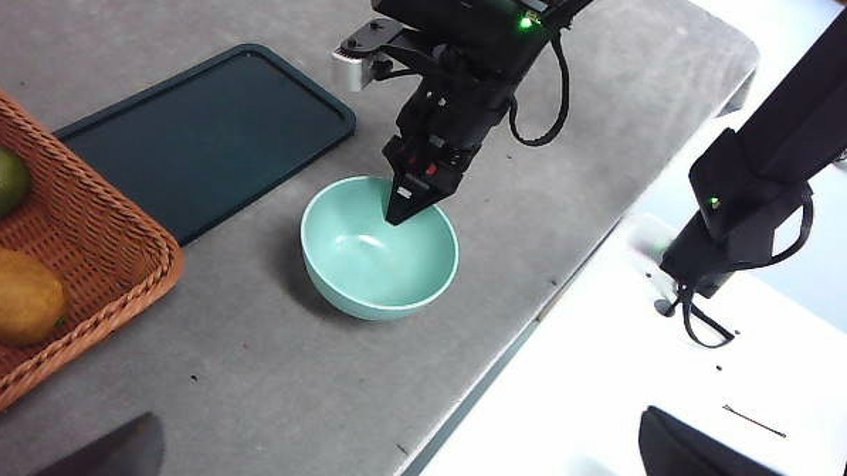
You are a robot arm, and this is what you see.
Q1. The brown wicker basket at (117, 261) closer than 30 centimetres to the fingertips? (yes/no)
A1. no

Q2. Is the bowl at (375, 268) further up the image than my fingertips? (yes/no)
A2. yes

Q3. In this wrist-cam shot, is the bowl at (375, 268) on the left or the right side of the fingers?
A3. left

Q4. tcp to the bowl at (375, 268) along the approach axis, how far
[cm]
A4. 41.0

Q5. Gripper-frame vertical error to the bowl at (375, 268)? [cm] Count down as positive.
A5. 11.7

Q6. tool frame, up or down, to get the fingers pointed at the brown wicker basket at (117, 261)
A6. down

